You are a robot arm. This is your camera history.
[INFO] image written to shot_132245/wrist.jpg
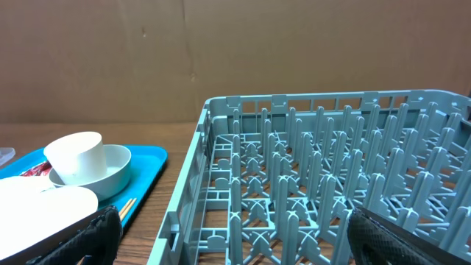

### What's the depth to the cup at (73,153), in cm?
34.1

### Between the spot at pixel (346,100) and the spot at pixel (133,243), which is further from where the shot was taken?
spot at pixel (346,100)

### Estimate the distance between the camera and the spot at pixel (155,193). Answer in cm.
38.9

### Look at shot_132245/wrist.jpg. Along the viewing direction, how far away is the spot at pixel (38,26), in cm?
57.0

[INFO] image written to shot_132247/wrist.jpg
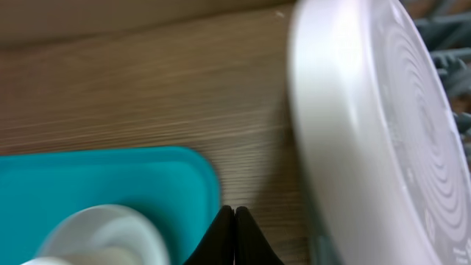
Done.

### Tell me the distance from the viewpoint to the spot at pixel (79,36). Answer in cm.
32.7

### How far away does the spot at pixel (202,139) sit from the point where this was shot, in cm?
26.8

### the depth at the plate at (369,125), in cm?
8.3

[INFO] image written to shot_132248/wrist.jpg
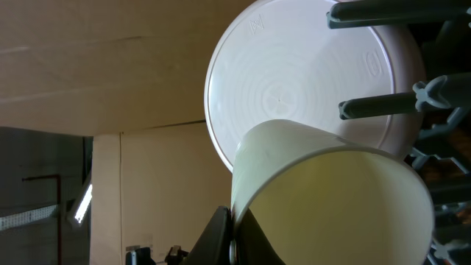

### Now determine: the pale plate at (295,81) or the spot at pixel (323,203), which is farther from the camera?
pale plate at (295,81)

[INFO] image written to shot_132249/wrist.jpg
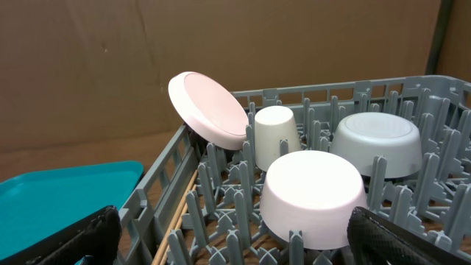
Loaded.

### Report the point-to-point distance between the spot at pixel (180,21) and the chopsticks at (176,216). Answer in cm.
41.6

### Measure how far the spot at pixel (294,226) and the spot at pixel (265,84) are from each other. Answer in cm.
42.4

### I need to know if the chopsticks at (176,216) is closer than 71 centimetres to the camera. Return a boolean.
true

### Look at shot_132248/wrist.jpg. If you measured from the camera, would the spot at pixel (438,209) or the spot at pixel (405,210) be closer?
spot at pixel (405,210)

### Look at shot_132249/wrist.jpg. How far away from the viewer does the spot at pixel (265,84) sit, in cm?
59.5

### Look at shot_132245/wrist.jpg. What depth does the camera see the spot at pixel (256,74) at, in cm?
58.2

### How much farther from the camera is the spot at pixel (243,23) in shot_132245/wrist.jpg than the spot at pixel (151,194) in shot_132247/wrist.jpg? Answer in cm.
27.3

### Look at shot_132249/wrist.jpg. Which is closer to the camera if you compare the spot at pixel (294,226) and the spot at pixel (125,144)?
spot at pixel (294,226)

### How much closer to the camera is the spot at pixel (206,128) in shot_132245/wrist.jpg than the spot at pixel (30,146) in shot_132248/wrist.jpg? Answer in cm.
289.3

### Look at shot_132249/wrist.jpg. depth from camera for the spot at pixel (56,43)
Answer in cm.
53.9

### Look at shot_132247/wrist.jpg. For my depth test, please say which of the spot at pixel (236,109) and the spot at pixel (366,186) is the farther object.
spot at pixel (236,109)

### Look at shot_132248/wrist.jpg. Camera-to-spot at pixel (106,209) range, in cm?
119.9

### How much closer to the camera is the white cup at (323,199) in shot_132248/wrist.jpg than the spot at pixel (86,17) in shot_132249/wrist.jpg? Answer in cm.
37.7

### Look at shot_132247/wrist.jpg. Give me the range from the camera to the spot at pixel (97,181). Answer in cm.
27.3

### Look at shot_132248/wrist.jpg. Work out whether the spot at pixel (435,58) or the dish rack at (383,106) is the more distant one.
spot at pixel (435,58)

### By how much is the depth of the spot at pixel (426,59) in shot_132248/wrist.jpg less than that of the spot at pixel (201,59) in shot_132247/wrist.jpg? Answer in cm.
13.9

